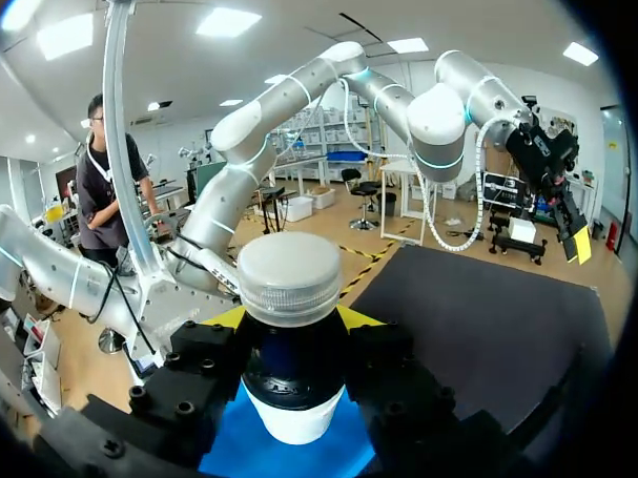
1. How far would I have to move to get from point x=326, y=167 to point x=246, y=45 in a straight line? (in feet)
I get 9.2 ft.
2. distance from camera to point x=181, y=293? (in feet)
Its depth is about 1.2 ft.
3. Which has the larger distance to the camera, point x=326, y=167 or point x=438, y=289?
That's point x=326, y=167.
